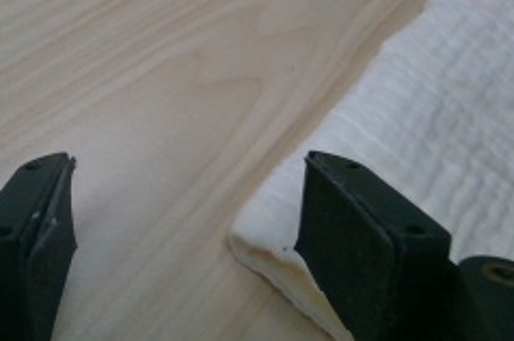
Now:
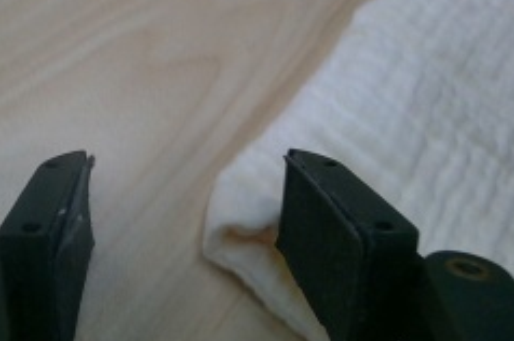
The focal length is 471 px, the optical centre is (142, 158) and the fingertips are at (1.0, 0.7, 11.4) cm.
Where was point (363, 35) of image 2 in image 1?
[389, 65]
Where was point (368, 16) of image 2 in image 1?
[394, 47]
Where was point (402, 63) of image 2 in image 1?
[423, 92]
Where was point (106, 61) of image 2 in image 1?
[162, 79]
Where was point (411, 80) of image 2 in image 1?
[430, 109]
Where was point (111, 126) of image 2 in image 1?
[168, 137]
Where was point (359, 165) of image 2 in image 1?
[382, 181]
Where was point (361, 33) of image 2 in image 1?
[387, 62]
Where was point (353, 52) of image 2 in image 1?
[378, 81]
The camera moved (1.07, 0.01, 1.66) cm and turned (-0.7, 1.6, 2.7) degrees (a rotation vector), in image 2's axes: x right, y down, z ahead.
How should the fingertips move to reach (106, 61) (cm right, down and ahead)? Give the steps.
Match in image 1: (162, 79)
Lens distortion: small
Without the rotation = (162, 79) rotated by (0.7, -1.6, -2.7) degrees = (145, 73)
Disparity in x = 145 - 106 = 39 px
Pixels from centre = 145 - 142 = 3 px
Depth = (focal length * move right - pixels from centre * move ahead) / disparity = (471 * 1.07 - 3 * 1.66) / 39 = (503.97 - 4.98) / 39 = 498.99 / 39 = 12.8 cm
Right of the camera = (x - centre x) * depth / focal length = (106 - 142) * 12.8 / 471 = -1.0 cm
Down from the camera = (y - centre y) * depth / focal length = (61 - 158) * 12.8 / 471 = -2.6 cm
From the fingertips = (right, down, depth) - fingertips = (-1.0, -2.6, 12.8) - (1.0, 0.7, 11.4) = (-2.0, -3.3, 1.4) cm
Would closing now pinch that exact spot? no
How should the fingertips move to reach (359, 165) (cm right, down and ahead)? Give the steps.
Match in image 1: (382, 181)
Lens distortion: small
Without the rotation = (382, 181) rotated by (0.7, -1.6, -2.7) degrees = (366, 164)
Disparity in x = 366 - 359 = 7 px, too small to triangulate
Estimated depth: about 11.9 cm
Right of the camera = (x - centre x) * depth / focal length = (359 - 142) * 11.9 / 471 = 5.5 cm
Down from the camera = (y - centre y) * depth / focal length = (165 - 158) * 11.9 / 471 = 0.2 cm
From the fingertips = (right, down, depth) - fingertips = (5.5, 0.2, 11.9) - (1.0, 0.7, 11.4) = (4.5, -0.5, 0.5) cm
Would closing now pinch that exact spot? maybe
